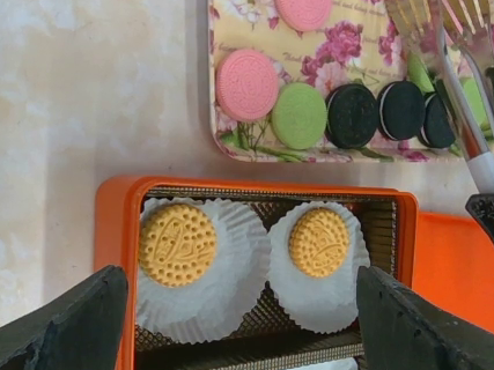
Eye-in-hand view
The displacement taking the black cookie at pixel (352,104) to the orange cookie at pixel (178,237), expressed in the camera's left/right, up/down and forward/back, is 0.115 metres left, 0.091 metres down and 0.064 metres back.
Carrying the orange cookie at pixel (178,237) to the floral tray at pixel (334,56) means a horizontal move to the right in the frame.
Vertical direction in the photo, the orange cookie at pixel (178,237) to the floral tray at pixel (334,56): up.
